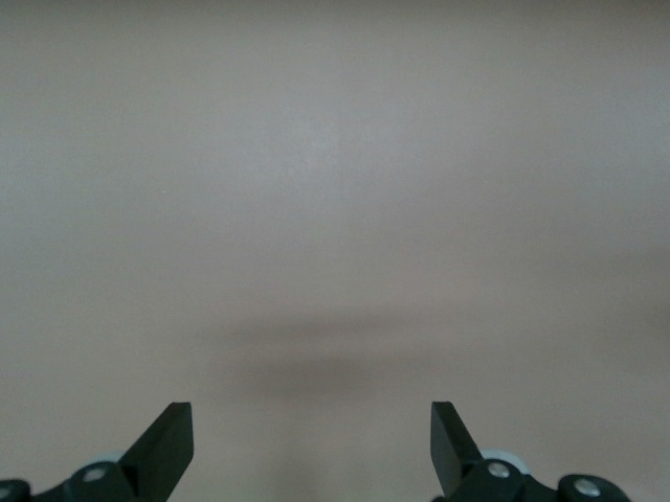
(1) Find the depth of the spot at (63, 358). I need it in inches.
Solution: 25.1 in.
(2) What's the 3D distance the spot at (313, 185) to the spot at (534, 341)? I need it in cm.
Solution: 43.3 cm.
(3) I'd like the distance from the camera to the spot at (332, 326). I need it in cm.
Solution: 64.2 cm.
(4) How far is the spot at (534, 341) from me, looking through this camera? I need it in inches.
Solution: 25.7 in.
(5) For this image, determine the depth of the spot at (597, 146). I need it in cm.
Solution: 62.4 cm.
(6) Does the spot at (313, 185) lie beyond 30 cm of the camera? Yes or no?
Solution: Yes.
